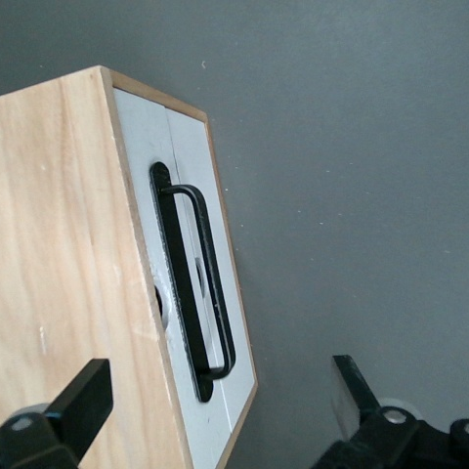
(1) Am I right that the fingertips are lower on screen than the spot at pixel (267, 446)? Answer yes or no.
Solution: No.
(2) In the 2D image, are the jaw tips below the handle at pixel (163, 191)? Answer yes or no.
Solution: Yes.
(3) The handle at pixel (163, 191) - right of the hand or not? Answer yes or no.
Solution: No.
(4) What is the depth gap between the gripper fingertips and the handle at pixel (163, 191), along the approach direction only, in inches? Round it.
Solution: 6in.
